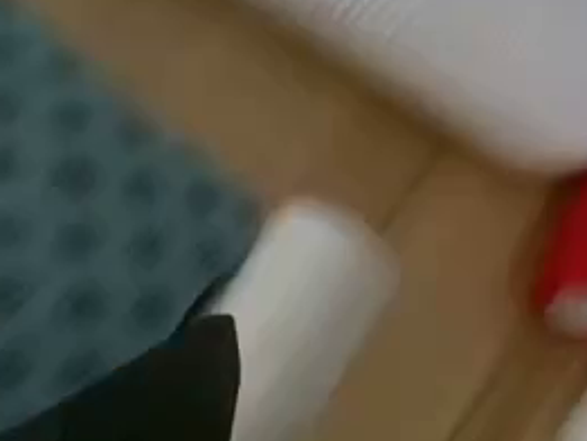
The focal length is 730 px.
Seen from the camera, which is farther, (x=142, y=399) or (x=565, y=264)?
(x=565, y=264)

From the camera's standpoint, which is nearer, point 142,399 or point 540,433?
point 142,399

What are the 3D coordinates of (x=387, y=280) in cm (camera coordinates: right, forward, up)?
(2.8, 21.4, -1.8)

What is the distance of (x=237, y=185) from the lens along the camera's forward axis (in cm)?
20.7

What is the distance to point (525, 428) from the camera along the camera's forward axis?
0.216m

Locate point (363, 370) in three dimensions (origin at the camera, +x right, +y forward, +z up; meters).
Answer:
(0.020, 0.206, -0.042)

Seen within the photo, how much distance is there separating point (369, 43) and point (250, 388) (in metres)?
0.104

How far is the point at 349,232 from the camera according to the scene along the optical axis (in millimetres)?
214

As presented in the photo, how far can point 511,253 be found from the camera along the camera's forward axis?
0.229 metres

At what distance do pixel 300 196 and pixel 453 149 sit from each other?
5.5 centimetres

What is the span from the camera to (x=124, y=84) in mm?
205

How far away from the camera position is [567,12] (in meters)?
0.169

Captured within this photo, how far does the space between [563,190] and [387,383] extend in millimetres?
92

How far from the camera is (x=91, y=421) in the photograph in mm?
73

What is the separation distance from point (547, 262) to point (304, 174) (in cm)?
8.6

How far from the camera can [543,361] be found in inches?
8.78

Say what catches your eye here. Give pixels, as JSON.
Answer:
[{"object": "small white cylinder", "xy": [300, 316]}]
